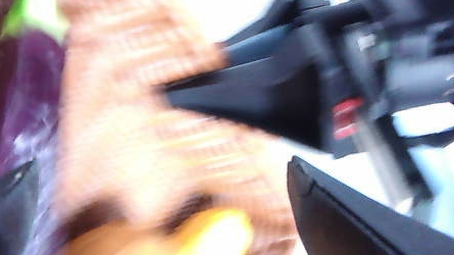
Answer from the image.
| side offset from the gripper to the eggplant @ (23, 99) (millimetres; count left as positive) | 56 |
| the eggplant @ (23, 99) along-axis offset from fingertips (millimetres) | 55 |
